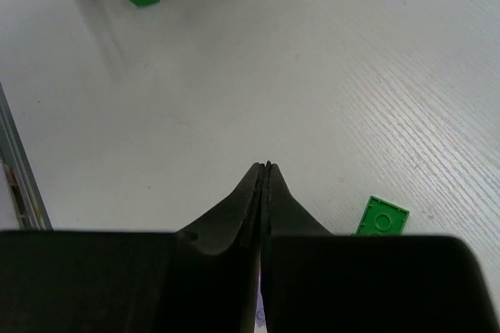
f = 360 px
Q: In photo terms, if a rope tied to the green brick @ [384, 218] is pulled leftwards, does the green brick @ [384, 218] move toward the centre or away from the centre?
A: toward the centre
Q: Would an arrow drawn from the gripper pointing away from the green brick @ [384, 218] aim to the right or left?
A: left
